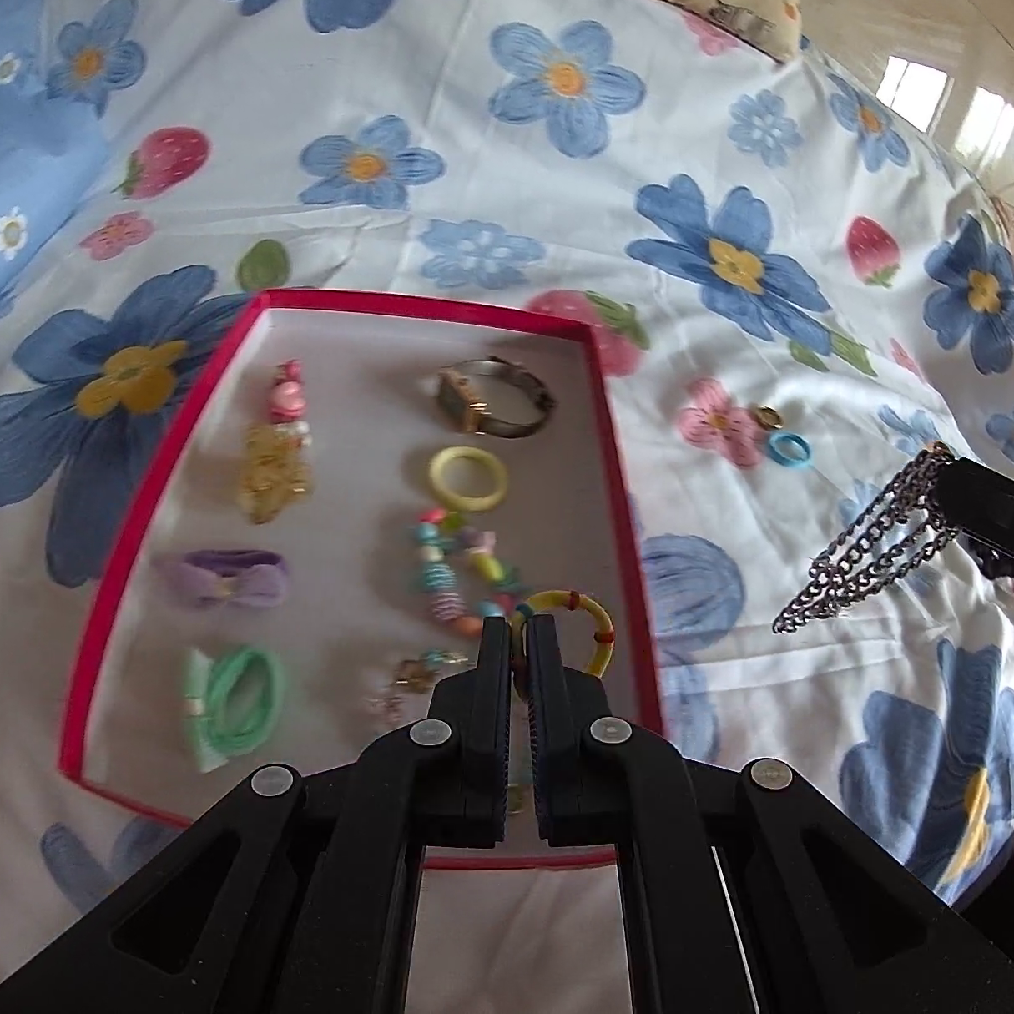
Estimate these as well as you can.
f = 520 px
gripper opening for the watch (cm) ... 6.6
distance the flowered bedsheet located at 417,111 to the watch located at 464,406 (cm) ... 39.1
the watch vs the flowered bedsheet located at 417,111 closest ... watch
